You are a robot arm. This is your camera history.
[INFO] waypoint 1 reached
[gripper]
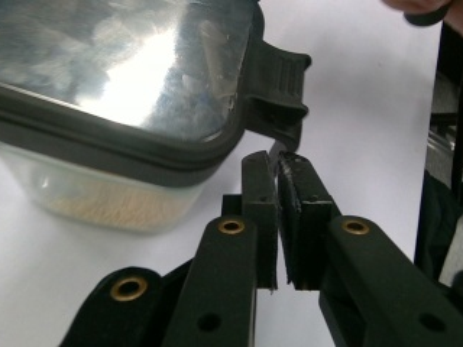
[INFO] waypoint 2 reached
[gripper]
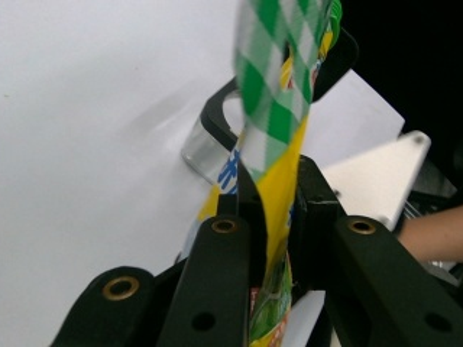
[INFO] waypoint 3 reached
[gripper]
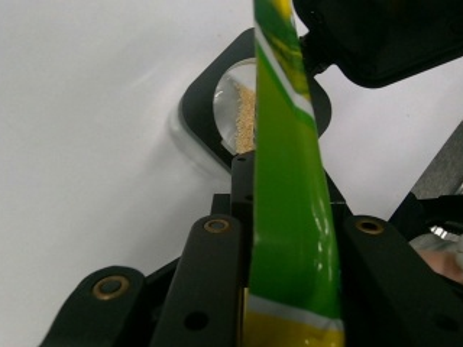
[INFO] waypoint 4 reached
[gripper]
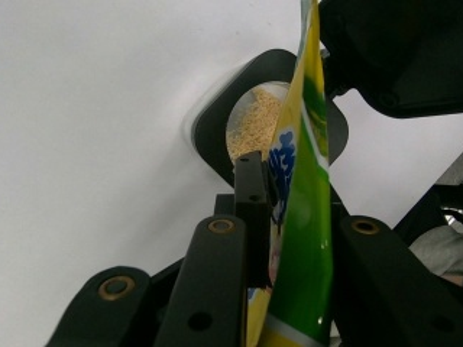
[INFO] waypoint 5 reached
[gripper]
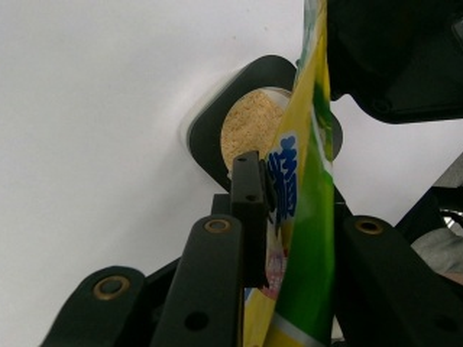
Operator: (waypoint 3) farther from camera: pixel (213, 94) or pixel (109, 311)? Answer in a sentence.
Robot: That's pixel (213, 94).
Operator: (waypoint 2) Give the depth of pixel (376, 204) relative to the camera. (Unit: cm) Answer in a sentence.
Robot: Pixel (376, 204) sits about 16.9 cm away.
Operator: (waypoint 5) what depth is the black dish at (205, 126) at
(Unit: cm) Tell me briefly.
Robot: Estimated at 16.3 cm.
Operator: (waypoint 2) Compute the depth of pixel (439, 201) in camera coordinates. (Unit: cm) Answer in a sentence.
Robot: The depth is 134.3 cm.
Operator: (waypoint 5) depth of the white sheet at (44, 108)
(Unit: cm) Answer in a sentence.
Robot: It's about 21.6 cm away.
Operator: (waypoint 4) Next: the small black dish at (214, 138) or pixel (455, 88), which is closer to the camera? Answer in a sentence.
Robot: Pixel (455, 88) is nearer the lens.
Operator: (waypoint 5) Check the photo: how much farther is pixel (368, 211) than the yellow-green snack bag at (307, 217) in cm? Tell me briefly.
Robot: Something like 22.1 cm.
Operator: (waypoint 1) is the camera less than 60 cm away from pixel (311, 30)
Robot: Yes.
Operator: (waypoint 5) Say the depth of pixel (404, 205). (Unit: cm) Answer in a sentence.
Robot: I'd say 30.5 cm.
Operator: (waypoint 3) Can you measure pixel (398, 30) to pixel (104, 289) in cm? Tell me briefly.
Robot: Close to 15.8 cm.
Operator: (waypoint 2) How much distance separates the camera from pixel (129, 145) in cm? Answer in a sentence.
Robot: Its depth is about 31.1 cm.
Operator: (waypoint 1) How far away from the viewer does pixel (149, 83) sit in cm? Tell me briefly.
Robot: 8.1 cm from the camera.
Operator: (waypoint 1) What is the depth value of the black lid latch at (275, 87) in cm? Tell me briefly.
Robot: Close to 9.6 cm.
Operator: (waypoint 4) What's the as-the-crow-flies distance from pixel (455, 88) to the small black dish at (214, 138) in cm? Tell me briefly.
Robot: Somewhere around 10.9 cm.
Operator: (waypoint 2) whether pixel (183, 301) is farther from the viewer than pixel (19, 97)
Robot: No.
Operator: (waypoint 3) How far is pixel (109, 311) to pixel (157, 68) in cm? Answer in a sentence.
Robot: They're about 20.8 cm apart.
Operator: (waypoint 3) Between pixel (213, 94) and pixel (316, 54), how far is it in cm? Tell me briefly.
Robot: approx 6.6 cm
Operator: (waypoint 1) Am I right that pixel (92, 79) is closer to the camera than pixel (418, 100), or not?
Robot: Yes.
